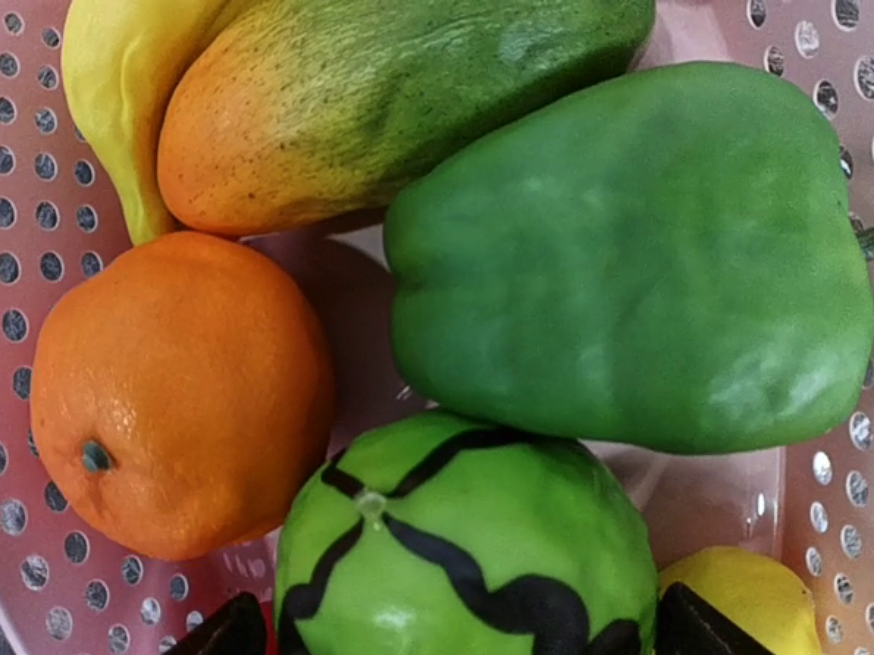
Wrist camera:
Input: Is the yellow plastic banana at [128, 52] neither right of the centre nor in the exact middle of the photo?
Output: yes
Input: If y grows downward from the top of the photo, does the yellow plastic banana have a smaller y than the orange at [184, 367]?
Output: yes
Input: For the shortest reach from an image edge to the orange at [184, 367], should the arm enter from the left or right edge?
Output: left
Input: After the wrist spins the camera 360 degrees about its viewing axis, where does the pink slotted plastic basket at [85, 610] appear, left or right?
Output: left
